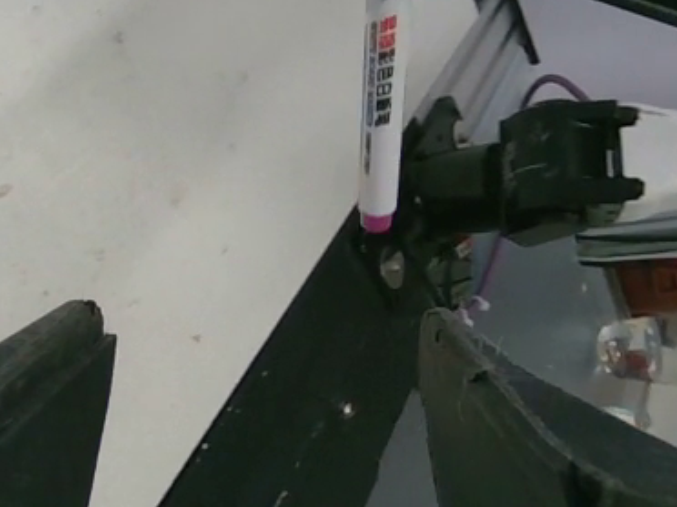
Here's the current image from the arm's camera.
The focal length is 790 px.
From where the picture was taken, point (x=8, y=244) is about 30.8 cm away.
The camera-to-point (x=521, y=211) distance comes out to 50.2 cm.
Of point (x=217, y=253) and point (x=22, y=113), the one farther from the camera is point (x=217, y=253).
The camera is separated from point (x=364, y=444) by 49.8 cm.
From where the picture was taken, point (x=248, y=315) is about 42.5 cm away.
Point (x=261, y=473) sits 41.7 cm from the camera.
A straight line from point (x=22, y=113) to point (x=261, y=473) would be 21.9 cm long.
